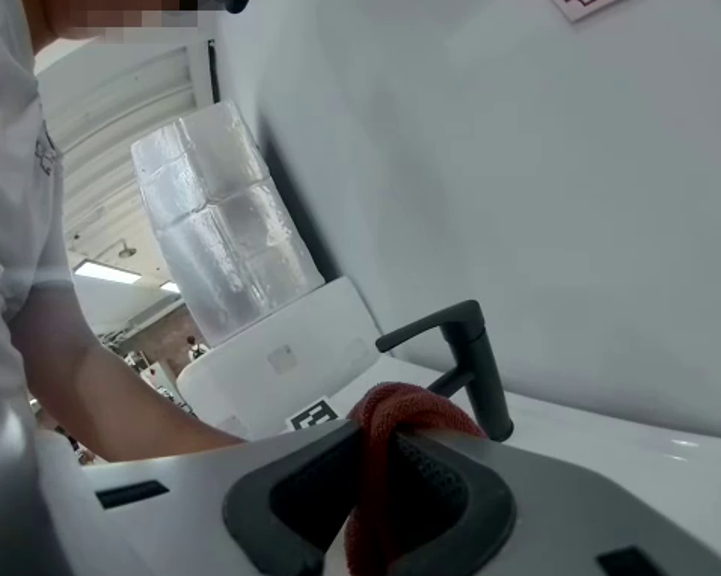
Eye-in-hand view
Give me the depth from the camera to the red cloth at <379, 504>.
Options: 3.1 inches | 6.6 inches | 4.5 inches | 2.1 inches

3.1 inches

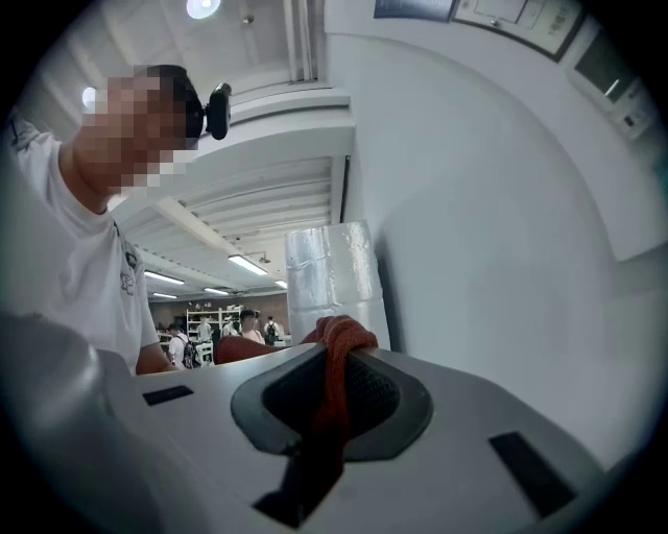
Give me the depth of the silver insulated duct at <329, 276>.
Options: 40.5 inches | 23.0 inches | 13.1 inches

23.0 inches

